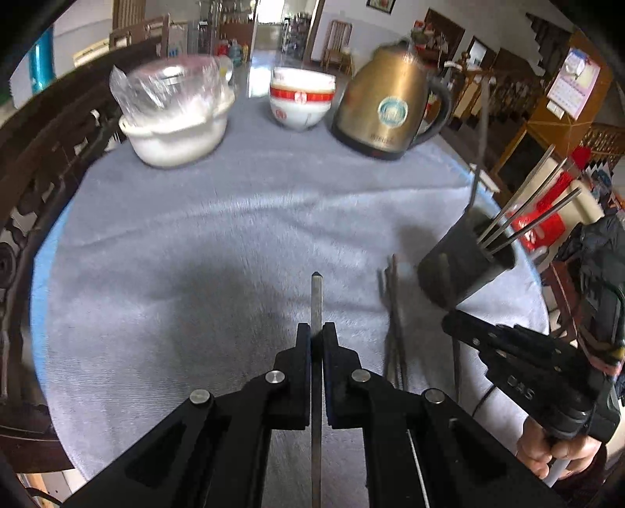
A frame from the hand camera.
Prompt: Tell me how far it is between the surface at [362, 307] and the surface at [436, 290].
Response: 9.3 cm

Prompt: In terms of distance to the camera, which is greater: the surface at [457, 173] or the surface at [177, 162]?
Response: the surface at [457, 173]

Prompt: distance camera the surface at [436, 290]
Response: 24.7 cm

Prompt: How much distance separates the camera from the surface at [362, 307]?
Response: 23.6 cm

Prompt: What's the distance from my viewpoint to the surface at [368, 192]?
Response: 33.4 cm

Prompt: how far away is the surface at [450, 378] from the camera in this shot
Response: 21.2 cm

